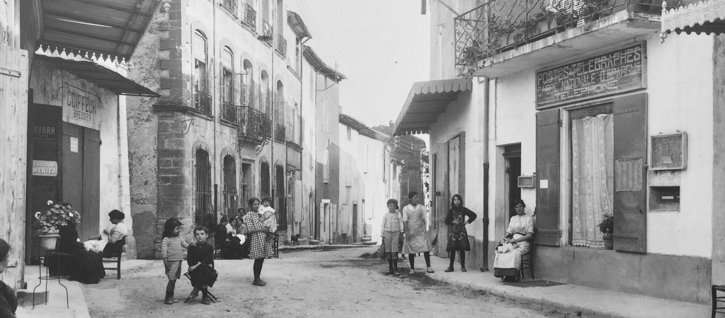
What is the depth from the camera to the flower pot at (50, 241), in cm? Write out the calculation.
Edge pixels: (38, 236), (59, 236)
Physical size parallel to the image plane ~ 29.4 cm
Apparent size = 59 - 38 = 21 px
Focal length ~ 740 px
Distance from the camera = focal length * physical size / apparent size = 740 * 29.4 / 21 = 1036.0 cm
